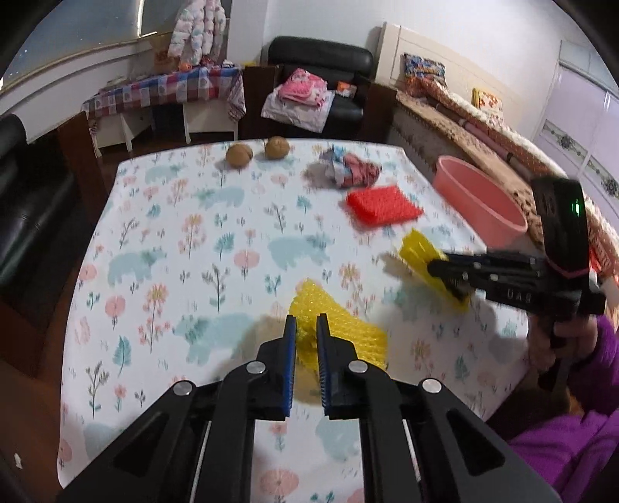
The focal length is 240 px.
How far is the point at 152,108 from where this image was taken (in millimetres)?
1357

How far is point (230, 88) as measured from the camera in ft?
3.564

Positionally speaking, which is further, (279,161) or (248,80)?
(248,80)

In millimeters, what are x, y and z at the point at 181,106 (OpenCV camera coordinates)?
(-838, -1036, 1174)

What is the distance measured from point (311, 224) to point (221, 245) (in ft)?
0.319

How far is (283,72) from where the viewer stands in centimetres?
127.0

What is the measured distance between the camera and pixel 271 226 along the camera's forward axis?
244 millimetres

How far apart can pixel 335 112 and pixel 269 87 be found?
413 millimetres

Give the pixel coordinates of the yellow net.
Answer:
(341, 325)

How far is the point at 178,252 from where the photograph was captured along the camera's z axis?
20.3 cm

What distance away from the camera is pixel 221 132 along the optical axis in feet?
4.690

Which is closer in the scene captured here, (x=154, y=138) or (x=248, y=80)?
(x=248, y=80)

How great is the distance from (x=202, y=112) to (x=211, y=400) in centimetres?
167.2

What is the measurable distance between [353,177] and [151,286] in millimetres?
264

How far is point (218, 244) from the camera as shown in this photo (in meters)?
0.217

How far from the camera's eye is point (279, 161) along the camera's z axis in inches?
13.04

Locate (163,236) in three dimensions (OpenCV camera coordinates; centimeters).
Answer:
(-14.8, -2.6, 21.2)

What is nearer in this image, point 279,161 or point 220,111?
point 279,161
